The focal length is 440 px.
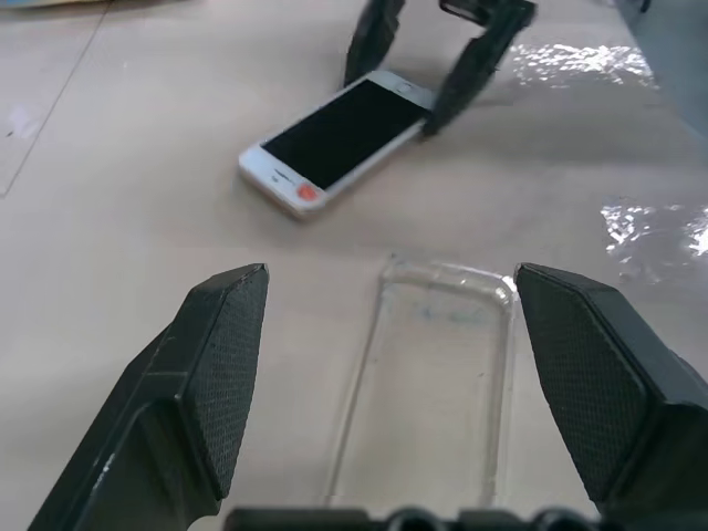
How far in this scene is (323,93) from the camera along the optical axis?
258mm

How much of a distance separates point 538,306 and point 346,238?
4.86 inches

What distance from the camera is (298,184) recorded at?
0.716 feet

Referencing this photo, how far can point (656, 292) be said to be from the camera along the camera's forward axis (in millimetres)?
194

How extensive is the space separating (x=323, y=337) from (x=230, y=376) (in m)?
0.10

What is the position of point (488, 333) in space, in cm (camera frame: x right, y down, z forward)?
(5.6, 2.8, 18.2)

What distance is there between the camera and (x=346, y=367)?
0.17m

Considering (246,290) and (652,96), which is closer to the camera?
(246,290)

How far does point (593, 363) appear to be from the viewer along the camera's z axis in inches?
2.79

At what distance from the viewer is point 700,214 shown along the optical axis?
217 mm

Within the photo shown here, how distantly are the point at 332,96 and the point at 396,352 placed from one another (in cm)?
15.8

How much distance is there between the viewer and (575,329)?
0.250 ft

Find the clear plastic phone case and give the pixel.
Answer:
[431,387]

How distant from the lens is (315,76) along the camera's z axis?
0.869 ft

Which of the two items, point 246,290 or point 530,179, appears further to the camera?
point 530,179

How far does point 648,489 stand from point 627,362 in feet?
0.06

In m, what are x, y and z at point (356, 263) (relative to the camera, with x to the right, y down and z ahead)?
(0.001, -0.001, 0.200)

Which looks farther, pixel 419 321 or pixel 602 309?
pixel 419 321
